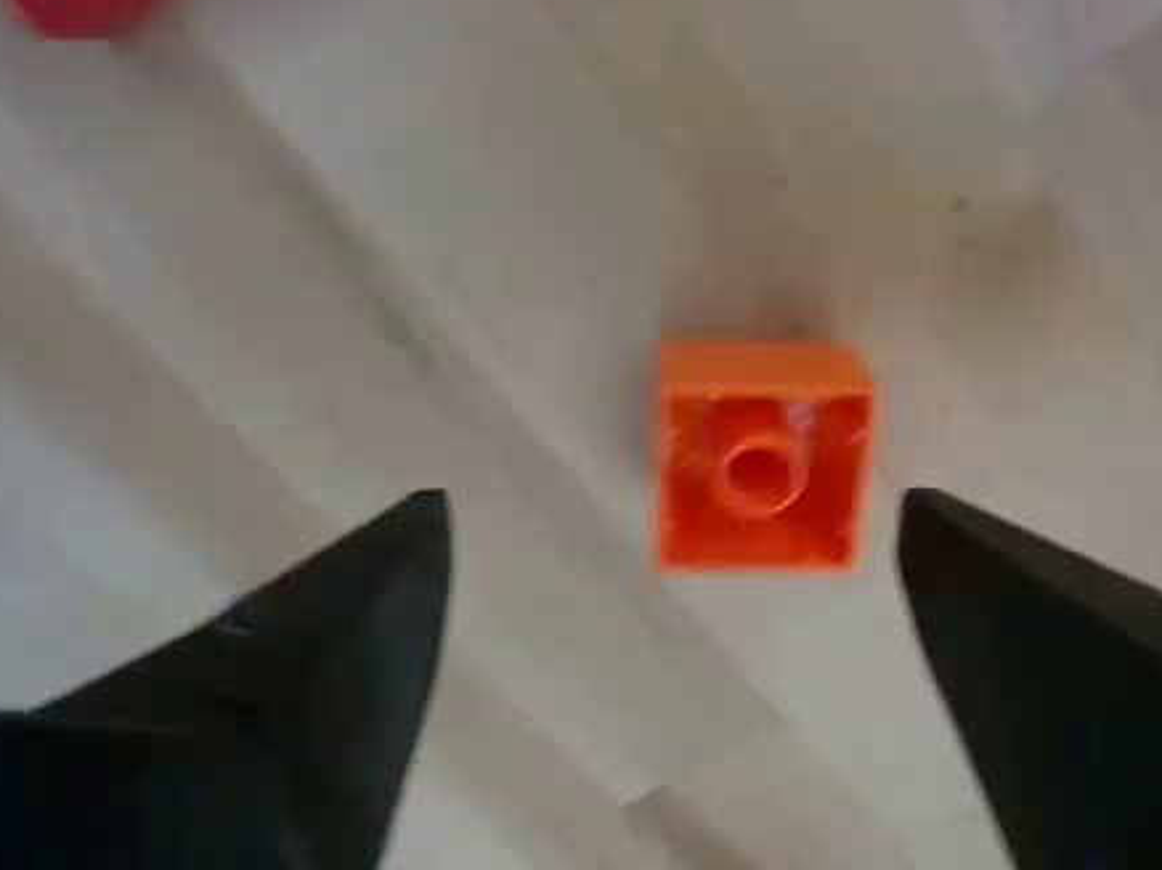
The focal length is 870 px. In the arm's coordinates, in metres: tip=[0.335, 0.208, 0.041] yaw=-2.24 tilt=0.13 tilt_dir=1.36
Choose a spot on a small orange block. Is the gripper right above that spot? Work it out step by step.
Small orange block: at (760, 454)
Going straight down, the gripper lands at: (704, 439)
Gap right in the picture ≈ 0.008 m
Gap up in the picture ≈ -0.004 m
Picture right, in the arm's axes = (cos(yaw), sin(yaw)) = (cos(-2.24), sin(-2.24)) = (-0.620, -0.784)
Picture up, in the arm's axes = (-sin(yaw), cos(yaw)) = (0.784, -0.620)
Move = gap right × picture right + gap up × picture up = 0.008 × (-0.620, -0.784) + (-0.004) × (0.784, -0.620) = (-0.008, -0.004) m
Target = tip + move = (0.335, 0.208) + (-0.008, -0.004) = (0.327, 0.204) m
Distance to move = √((-0.008)² + (-0.004)²) = 0.009 m
Lined up (within 0.02 m)? 0.009 < 0.02, so yes
